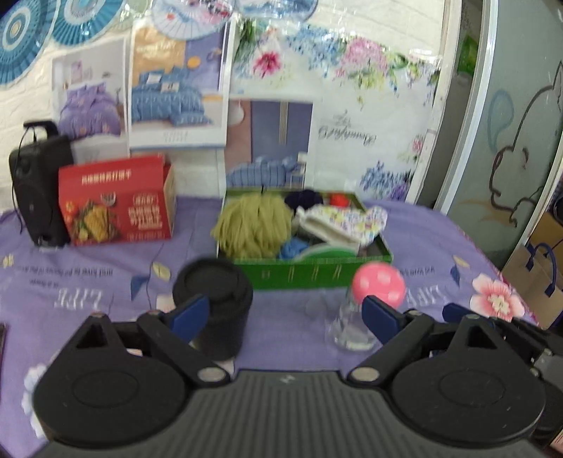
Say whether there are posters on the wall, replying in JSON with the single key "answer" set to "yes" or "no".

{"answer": "yes"}

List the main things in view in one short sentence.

A red box, a green box of soft items, a black container, a clear container with a pink top, a black speaker-like device and wall posters are in view.

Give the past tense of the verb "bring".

Brought

How far does the camera sit from the big yellow-green yarn ball located at (253, 225)?

It's about 36.7 centimeters away.

What's the depth of the point located at (316, 317) in this frame?

38.6 centimeters.

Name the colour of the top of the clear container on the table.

Pink

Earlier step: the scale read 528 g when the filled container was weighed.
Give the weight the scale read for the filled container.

528 g

Kindly provide the distance between the surface at (78, 336) and the surface at (231, 129).

The distance is about 49.6 centimeters.

